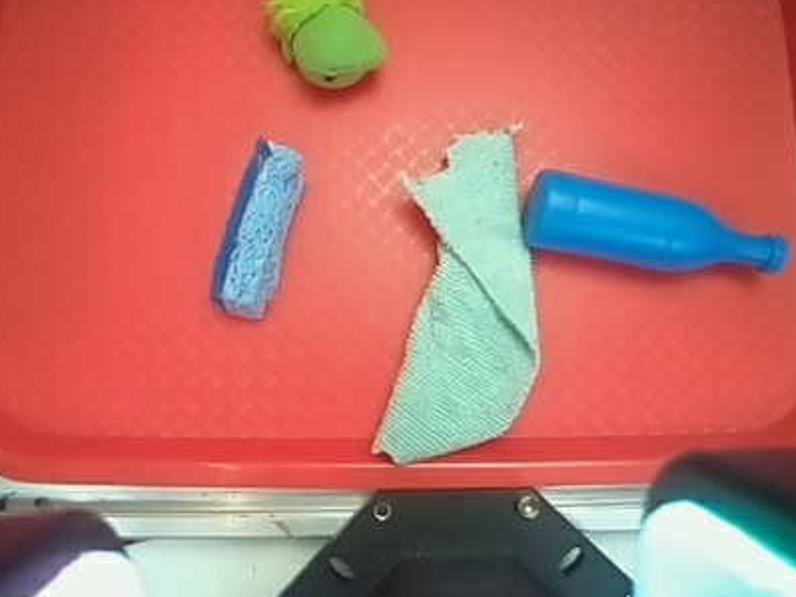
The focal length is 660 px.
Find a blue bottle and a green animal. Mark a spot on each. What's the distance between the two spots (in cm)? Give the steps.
Blue bottle: at (641, 228), depth ≈ 28.5 cm
Green animal: at (324, 16), depth ≈ 29.7 cm
Gap in the image plane ≈ 17.0 cm
Depth gap = 29.7 − 28.5 = 1.2 cm
Straight-line distance = √(gap in the image plane² + depth gap²) = √(17.0² + 1.2²) = 17.0 cm
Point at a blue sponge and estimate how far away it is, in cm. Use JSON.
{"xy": [260, 228], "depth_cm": 29.1}
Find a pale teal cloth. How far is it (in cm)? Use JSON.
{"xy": [471, 306], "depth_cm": 29.6}
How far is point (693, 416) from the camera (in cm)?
30.2
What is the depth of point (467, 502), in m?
0.28
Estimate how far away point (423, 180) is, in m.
0.30
